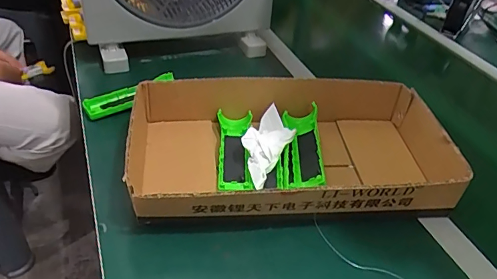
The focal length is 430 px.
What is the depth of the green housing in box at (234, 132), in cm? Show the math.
Endpoints: (220, 109), (221, 190)
Actual size: about 11.5 cm
Size in the image = sqrt((221 - 220)^2 + (190 - 109)^2) = 81 px
Depth = focal length * actual size / size in the image = 430 * 11.5 / 81 = 61.0 cm
